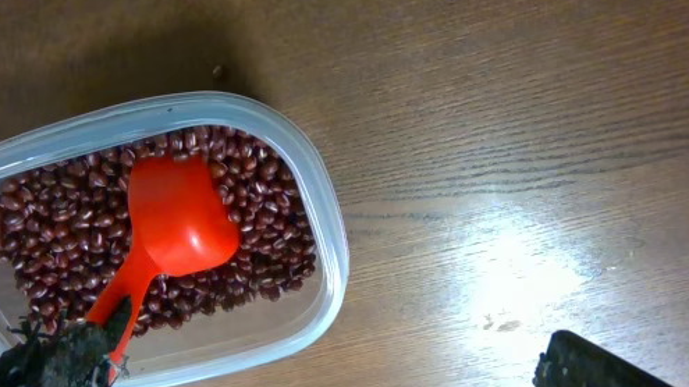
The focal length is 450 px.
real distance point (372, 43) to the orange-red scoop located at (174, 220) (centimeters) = 12
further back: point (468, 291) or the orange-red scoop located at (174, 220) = point (468, 291)
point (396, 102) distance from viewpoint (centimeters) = 23
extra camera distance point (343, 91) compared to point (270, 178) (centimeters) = 3
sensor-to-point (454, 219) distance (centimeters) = 26
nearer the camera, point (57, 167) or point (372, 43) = point (57, 167)
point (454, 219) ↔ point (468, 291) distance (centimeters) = 5
